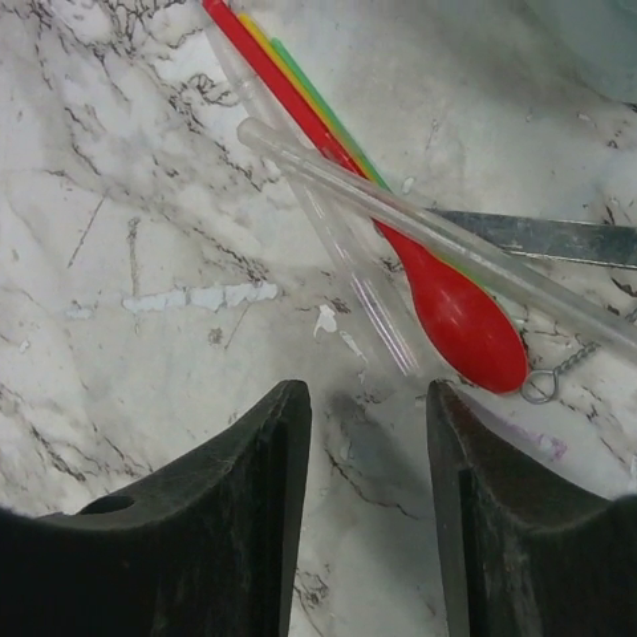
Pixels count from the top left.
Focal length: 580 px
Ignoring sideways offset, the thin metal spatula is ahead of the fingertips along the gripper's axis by 1.9 centimetres.
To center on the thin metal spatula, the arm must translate right.
